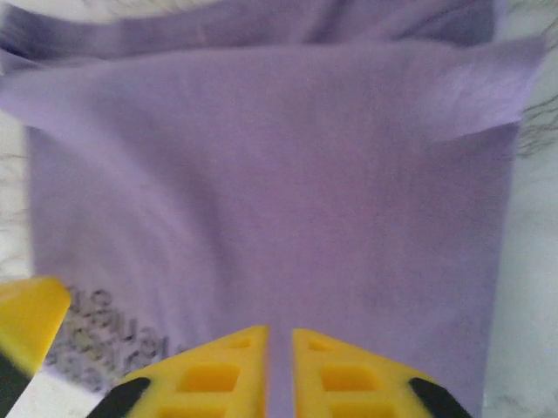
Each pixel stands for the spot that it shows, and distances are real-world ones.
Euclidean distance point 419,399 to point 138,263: 0.165 m
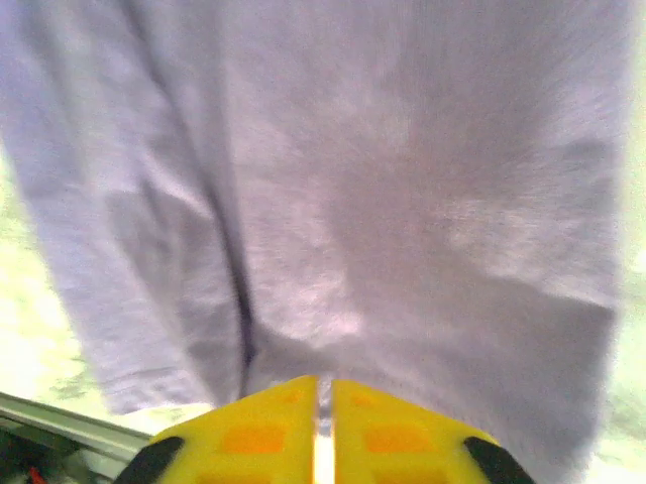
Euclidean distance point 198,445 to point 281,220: 0.077 m
